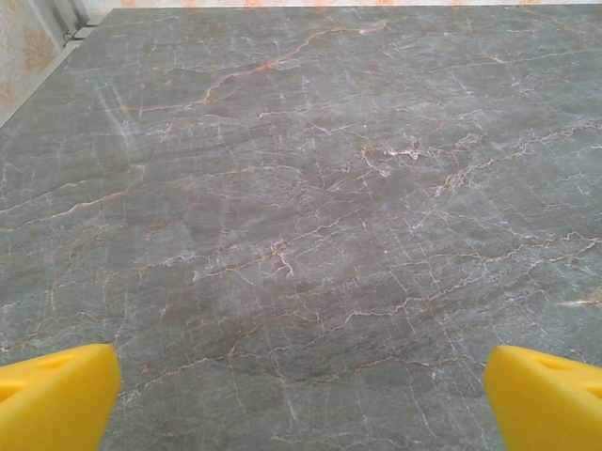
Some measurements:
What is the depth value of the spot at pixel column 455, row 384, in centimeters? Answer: around 15.0 cm
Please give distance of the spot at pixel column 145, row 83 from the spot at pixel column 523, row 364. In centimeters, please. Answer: around 31.8 cm
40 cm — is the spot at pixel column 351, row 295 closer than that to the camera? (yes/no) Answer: yes
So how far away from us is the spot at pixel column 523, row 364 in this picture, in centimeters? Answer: around 8.0 cm
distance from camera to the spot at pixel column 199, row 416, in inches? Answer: around 5.8 in
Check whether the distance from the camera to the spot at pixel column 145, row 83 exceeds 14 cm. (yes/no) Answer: yes
